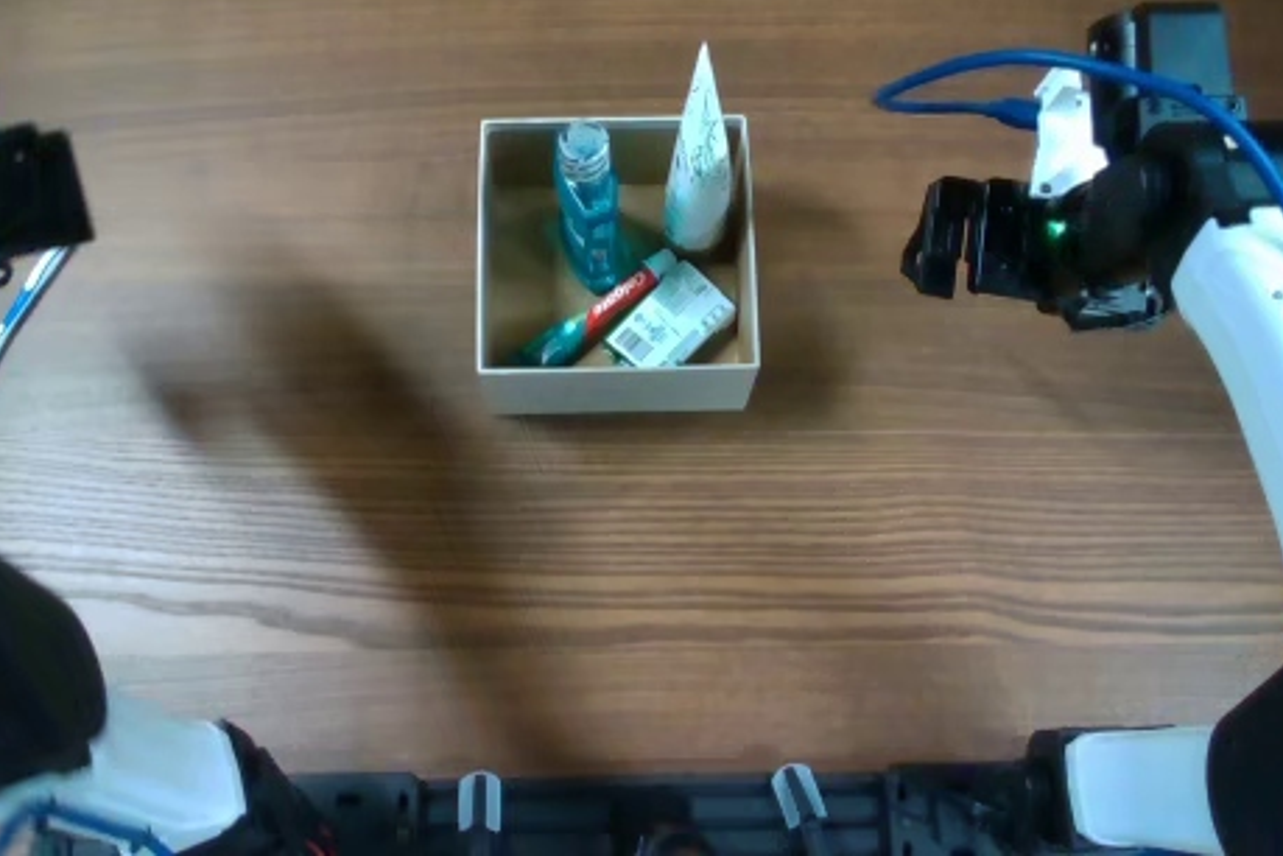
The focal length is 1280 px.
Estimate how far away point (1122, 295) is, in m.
0.713
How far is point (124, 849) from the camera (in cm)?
62.6
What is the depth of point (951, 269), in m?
0.722
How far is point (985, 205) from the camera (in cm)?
70.1
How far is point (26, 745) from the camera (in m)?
0.451
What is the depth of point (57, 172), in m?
0.726
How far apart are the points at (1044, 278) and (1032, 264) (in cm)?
1.0
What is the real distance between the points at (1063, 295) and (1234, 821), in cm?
30.3
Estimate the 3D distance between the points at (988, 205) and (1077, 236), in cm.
5.7
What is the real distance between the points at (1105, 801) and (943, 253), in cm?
29.7
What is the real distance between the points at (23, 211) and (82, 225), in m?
0.034
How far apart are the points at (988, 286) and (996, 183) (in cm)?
5.8
